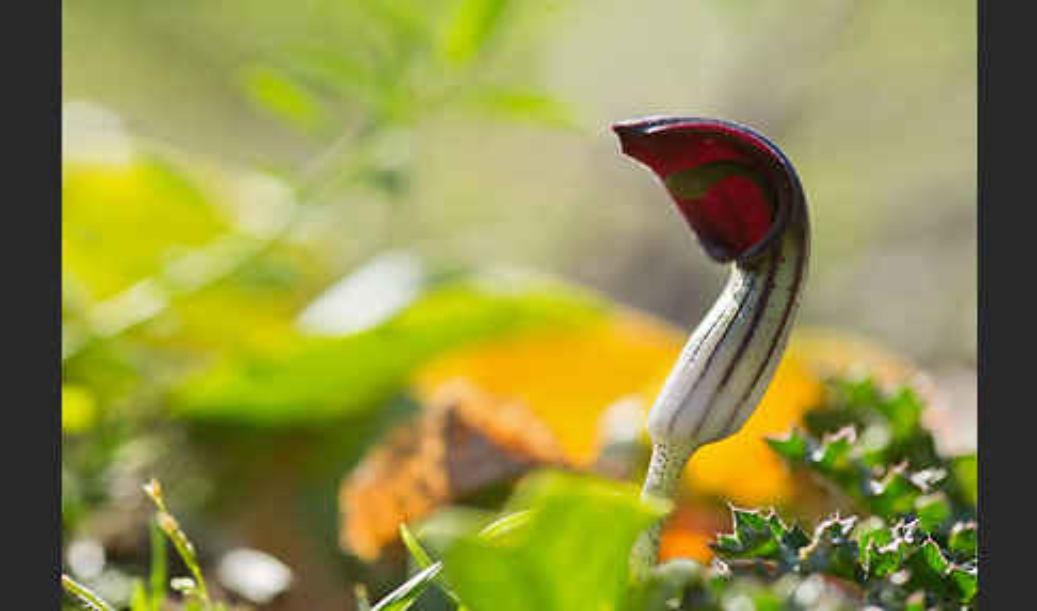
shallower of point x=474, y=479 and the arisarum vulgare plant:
The arisarum vulgare plant
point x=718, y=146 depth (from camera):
31.2 cm
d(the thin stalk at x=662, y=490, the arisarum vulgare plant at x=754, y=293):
4.0 cm
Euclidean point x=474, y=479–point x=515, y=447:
1.8 cm
